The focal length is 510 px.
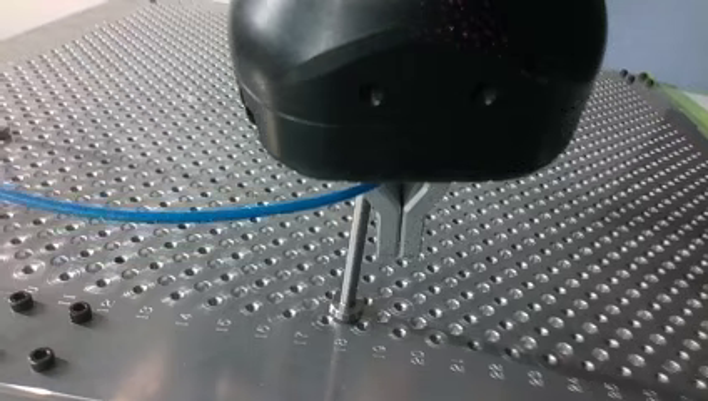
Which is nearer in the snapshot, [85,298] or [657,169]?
[85,298]

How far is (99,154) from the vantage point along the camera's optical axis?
0.385 metres

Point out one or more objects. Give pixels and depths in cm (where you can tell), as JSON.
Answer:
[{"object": "thin post", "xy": [354, 251], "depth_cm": 25.5}, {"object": "blue cable", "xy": [166, 214]}]

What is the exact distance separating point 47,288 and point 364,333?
0.166 m

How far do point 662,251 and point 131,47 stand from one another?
0.576m

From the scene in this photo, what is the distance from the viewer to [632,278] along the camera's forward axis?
0.343 meters

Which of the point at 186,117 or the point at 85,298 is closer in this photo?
the point at 85,298

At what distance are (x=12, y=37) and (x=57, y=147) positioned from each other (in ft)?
0.923

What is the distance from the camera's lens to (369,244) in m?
0.334

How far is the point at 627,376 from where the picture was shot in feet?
0.882

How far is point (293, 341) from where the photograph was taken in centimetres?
25.6

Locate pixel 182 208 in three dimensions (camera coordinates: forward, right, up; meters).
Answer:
(0.339, -0.117, 0.002)

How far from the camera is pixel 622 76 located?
2.624ft

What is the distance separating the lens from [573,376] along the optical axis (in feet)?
0.860

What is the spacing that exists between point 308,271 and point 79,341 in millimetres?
122

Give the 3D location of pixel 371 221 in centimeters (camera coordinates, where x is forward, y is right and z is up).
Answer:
(35.7, 0.9, -0.7)

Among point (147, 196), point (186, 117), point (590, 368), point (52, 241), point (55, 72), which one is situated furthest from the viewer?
point (55, 72)

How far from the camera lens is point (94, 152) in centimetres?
38.3
